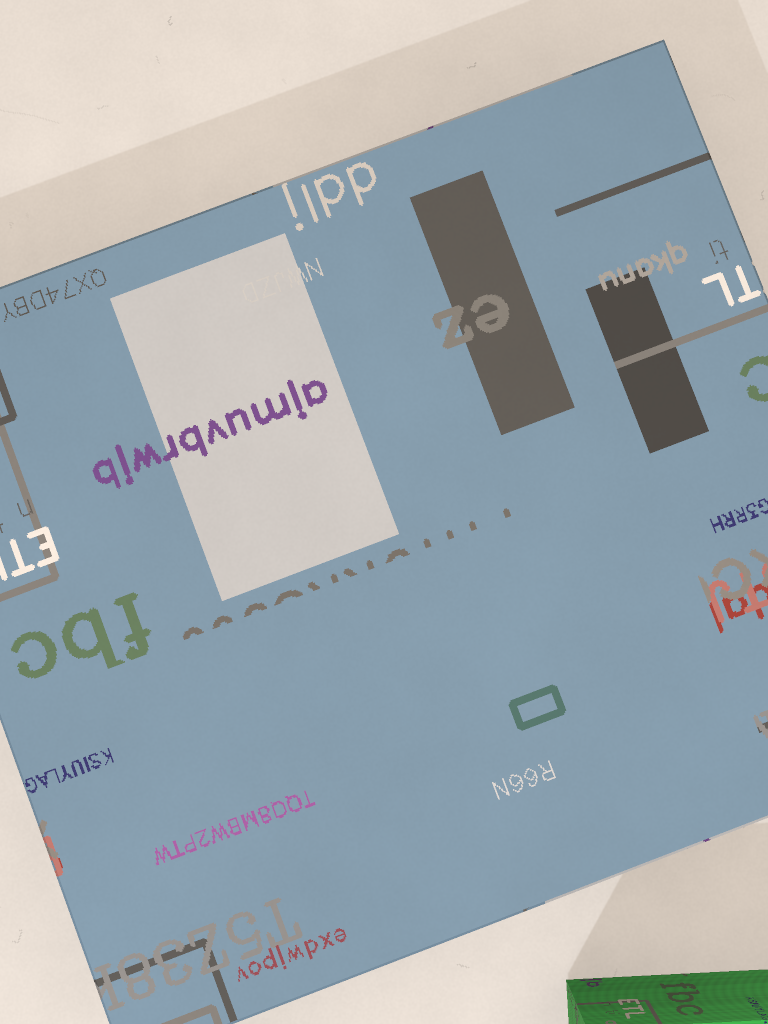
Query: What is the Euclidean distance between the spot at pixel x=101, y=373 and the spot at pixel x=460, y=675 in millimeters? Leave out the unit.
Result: 105
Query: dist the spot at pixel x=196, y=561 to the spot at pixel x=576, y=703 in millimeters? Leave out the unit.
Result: 90
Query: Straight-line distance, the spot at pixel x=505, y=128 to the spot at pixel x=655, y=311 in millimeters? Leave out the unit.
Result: 54
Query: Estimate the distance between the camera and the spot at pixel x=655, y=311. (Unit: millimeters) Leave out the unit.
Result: 231
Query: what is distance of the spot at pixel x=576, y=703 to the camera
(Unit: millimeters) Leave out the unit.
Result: 227
